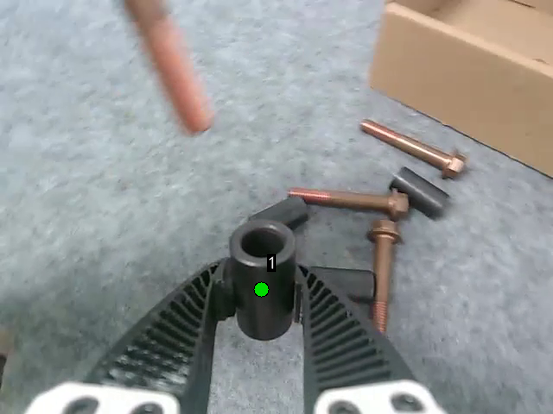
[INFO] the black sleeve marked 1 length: 4.1 cm
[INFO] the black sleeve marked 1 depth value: 11.4 cm
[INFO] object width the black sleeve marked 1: 2.2 cm
